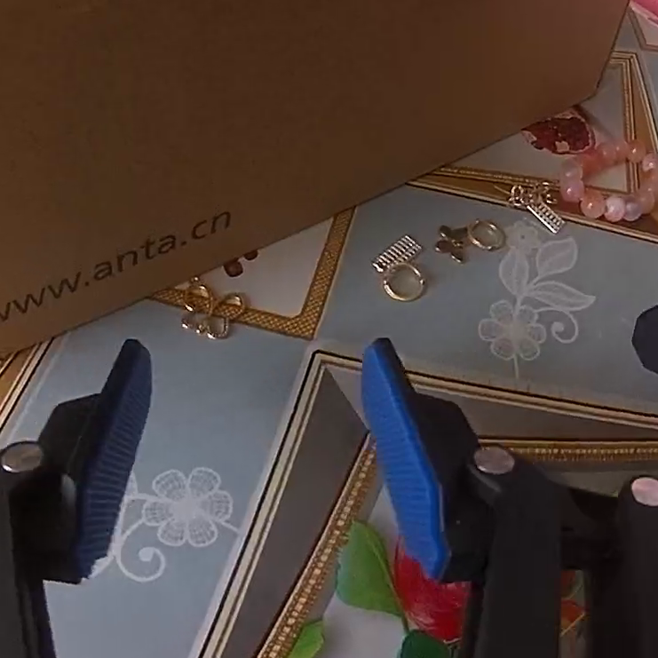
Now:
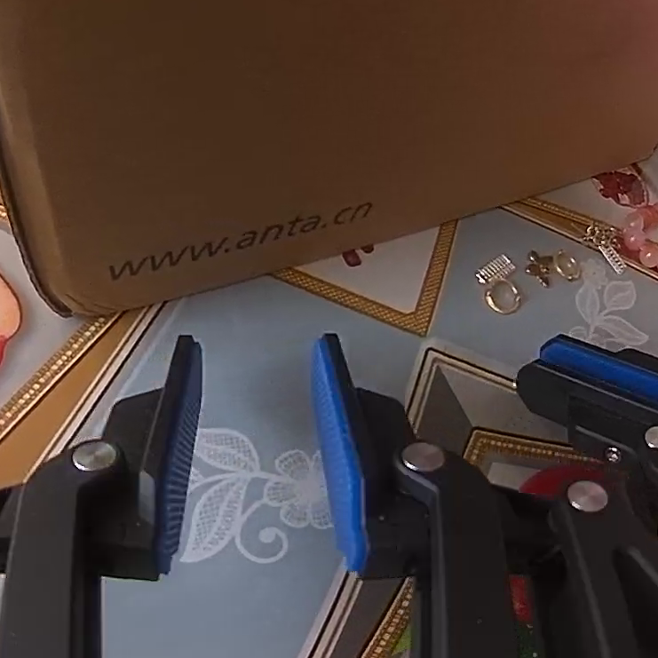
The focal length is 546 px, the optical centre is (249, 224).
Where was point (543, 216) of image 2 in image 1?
[458, 184]
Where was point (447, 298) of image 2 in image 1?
[338, 294]
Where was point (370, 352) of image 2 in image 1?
[250, 364]
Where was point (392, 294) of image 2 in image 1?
[275, 299]
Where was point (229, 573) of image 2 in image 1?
[112, 591]
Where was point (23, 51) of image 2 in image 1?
out of view
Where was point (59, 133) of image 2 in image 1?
out of view
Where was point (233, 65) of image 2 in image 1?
out of view
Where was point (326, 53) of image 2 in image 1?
[86, 87]
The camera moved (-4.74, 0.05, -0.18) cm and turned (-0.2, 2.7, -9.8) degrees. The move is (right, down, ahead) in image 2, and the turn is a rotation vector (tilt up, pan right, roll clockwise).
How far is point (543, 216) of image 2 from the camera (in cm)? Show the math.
Same point in image 1: (458, 184)
Lens distortion: too large to triangulate
Depth by eye ~ 19.4 cm
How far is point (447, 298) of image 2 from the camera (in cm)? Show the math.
Same point in image 1: (338, 294)
Lens distortion: too large to triangulate
Depth by eye ~ 16.4 cm
